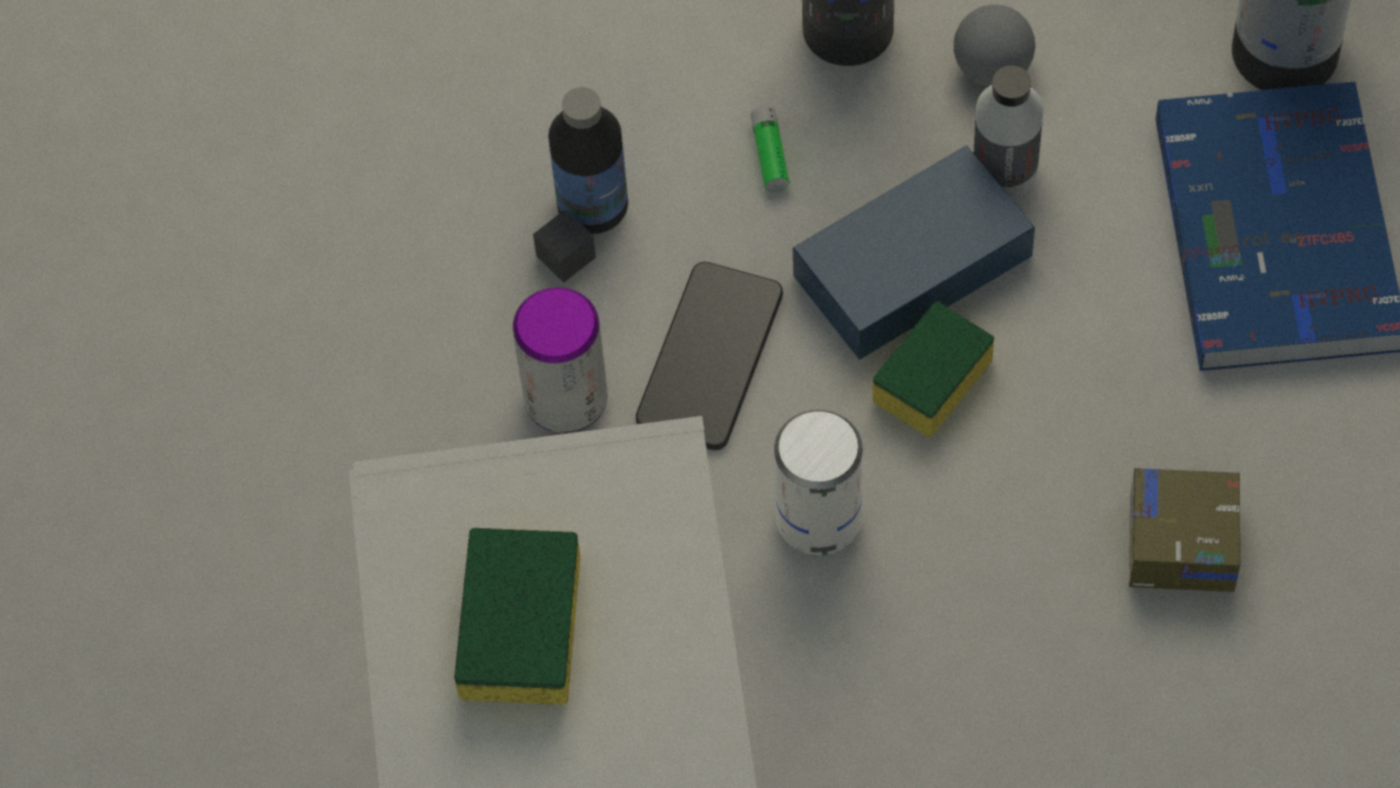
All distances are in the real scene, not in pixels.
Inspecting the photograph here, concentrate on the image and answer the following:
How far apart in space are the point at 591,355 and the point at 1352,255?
61.0 cm

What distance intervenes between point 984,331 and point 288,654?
0.592 metres

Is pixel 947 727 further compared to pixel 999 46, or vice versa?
pixel 999 46

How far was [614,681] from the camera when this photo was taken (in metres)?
2.227

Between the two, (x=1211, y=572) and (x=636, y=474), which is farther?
(x=1211, y=572)

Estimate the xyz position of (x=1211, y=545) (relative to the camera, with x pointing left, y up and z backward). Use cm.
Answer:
(-38.4, -11.4, -274.7)

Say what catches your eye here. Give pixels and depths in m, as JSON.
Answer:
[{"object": "book", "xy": [1279, 226], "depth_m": 2.896}, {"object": "box", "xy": [913, 251], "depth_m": 2.877}]

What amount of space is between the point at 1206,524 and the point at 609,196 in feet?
1.775

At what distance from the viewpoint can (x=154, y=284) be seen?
9.643 ft

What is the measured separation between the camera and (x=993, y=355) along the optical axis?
2.883 m

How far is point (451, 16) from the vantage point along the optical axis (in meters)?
3.053

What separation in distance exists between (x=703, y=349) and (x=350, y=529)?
31.1 centimetres

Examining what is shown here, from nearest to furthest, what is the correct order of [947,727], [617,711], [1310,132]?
1. [617,711]
2. [947,727]
3. [1310,132]

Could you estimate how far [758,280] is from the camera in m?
2.913

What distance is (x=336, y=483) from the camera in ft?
9.346

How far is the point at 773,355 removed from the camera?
113.77 inches

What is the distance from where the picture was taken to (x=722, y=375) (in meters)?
2.873

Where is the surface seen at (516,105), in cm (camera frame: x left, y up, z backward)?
(15.1, 23.7, -300.9)
